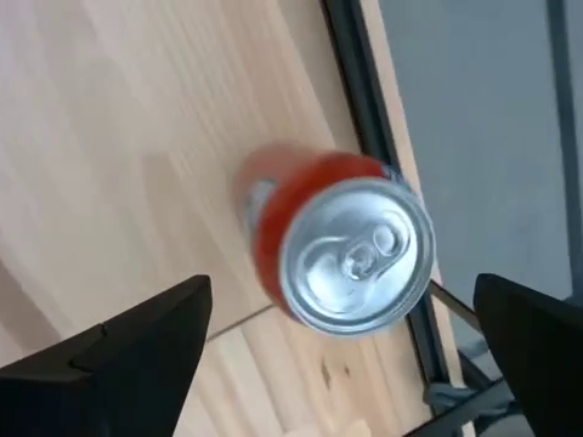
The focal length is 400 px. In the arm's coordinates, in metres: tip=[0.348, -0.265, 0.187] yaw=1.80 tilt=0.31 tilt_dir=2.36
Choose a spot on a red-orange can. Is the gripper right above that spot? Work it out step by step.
Red-orange can: at (333, 216)
Where the gripper would land: (326, 265)
Error right in the picture ≈ 0.001 m
Error up in the picture ≈ 0.016 m
Picture right, in the arm's axes = (cos(yaw), sin(yaw)) = (cos(1.80), sin(1.80)) = (-0.227, 0.974)
Picture up, in the arm's axes = (-sin(yaw), cos(yaw)) = (-0.974, -0.227)
Move = error right * picture right + error up * picture up = 0.001 * (-0.227, 0.974) + 0.016 * (-0.974, -0.227) = (-0.016, -0.003) m
Target = tip + move = (0.348, -0.265) + (-0.016, -0.003) = (0.332, -0.268) m
Distance to move = sqrt((-0.016)^2 + (-0.003)^2) = 0.016 m
Lined up (within 0.02 m)? 0.016 < 0.02, so yes
